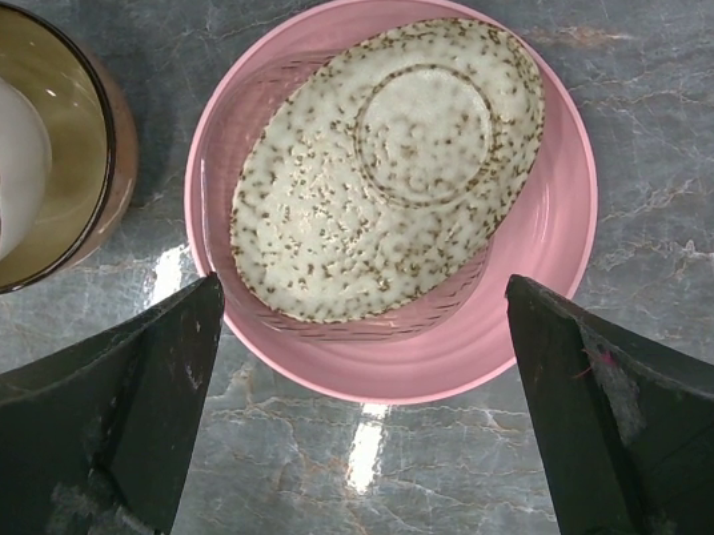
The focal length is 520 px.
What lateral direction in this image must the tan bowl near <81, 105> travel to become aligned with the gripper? Right.
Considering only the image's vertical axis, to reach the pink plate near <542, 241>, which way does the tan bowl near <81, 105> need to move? Down.
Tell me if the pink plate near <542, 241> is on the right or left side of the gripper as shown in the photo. Right.
